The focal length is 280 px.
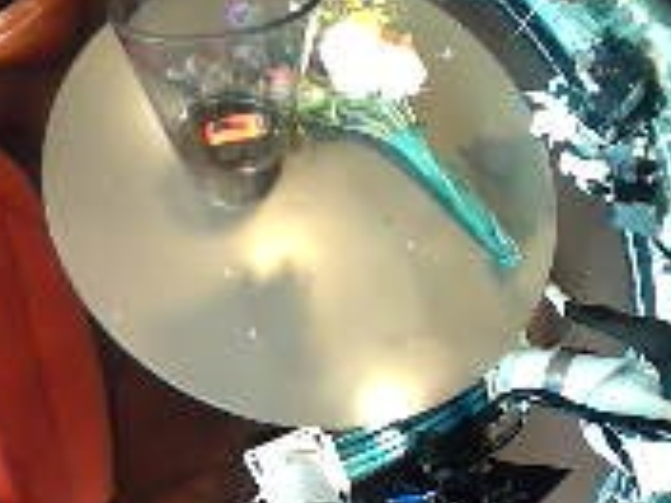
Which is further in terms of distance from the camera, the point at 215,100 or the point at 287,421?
the point at 287,421

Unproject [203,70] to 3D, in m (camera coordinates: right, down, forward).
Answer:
(-0.064, -0.102, 0.135)

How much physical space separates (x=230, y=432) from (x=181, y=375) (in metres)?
0.833

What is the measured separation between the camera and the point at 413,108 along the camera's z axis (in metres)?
0.459

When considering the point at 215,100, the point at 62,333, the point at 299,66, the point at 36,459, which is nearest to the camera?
the point at 215,100

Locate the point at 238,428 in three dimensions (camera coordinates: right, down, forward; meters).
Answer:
(-0.351, 0.674, 0.902)

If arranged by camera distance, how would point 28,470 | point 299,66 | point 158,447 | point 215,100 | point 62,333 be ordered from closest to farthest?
1. point 215,100
2. point 299,66
3. point 28,470
4. point 62,333
5. point 158,447

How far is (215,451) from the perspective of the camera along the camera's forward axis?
0.855 meters

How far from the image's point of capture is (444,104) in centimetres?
48.3

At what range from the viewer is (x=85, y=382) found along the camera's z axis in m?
0.620

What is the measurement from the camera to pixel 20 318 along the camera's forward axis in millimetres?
437

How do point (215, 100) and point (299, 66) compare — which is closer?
point (215, 100)

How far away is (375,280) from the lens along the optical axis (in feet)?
1.257

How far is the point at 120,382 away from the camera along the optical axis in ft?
2.600

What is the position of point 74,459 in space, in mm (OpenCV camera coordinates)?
(-747, 587, 451)

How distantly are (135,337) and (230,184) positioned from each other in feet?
0.716

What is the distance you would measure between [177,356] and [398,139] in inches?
15.68

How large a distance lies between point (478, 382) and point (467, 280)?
0.737ft

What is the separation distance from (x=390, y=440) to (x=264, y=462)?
21.8 centimetres

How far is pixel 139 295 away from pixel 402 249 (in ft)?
1.149

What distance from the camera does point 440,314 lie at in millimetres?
404

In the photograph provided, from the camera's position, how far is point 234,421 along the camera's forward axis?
903mm

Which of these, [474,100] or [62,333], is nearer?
[474,100]
